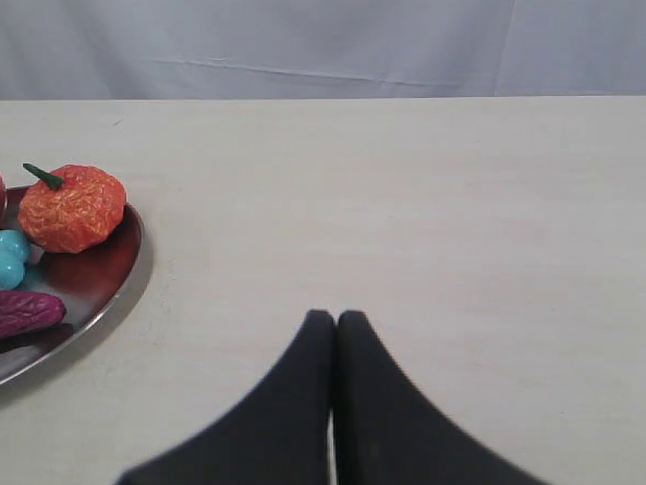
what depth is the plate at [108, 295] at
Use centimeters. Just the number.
38.8
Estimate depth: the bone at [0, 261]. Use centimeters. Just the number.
40.2
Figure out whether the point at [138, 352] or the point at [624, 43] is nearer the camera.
point at [138, 352]
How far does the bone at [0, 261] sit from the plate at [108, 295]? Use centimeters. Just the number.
9.0
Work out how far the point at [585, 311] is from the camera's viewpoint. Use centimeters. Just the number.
35.3
